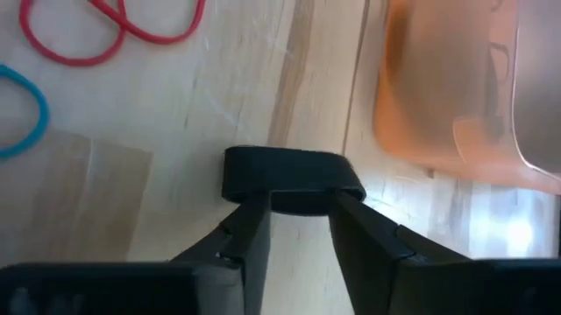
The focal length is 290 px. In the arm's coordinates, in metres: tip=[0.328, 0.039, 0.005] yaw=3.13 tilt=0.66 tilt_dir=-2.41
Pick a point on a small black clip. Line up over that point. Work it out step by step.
Small black clip: pixel (289, 178)
Where the gripper would land: (306, 204)
Gap right in the picture ≈ -0.008 m
Gap up in the picture ≈ 0.009 m
Picture right, in the arm's axes = (cos(yaw), sin(yaw)) = (cos(3.13), sin(3.13)) = (-1.000, 0.012)
Picture up, in the arm's axes = (-sin(yaw), cos(yaw)) = (-0.012, -1.000)
Move = gap right × picture right + gap up × picture up = -0.008 × (-1.000, 0.012) + 0.009 × (-0.012, -1.000) = (0.008, -0.009) m
New position = tip + move = (0.328, 0.039) + (0.008, -0.009) = (0.336, 0.030) m
Length of the move = √(0.008² + (-0.009)²) = 0.012 m
Lined up already (within 0.02 m)? 0.012 < 0.02, so yes
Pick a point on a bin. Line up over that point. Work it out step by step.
Bin: pixel (456, 87)
Where the gripper would land: (306, 204)
Gap right in the picture ≈ 0.061 m
Gap up in the picture ≈ 0.048 m
Picture right, in the arm's axes = (cos(yaw), sin(yaw)) = (cos(3.13), sin(3.13)) = (-1.000, 0.012)
Picture up, in the arm's axes = (-sin(yaw), cos(yaw)) = (-0.012, -1.000)
Move = gap right × picture right + gap up × picture up = 0.061 × (-1.000, 0.012) + 0.048 × (-0.012, -1.000) = (-0.062, -0.047) m
New position = tip + move = (0.328, 0.039) + (-0.062, -0.047) = (0.266, -0.008) m
Length of the move = √((-0.062)² + (-0.047)²) = 0.078 m
Lined up already (within 0.02 m)? 0.078 ≥ 0.02, so no
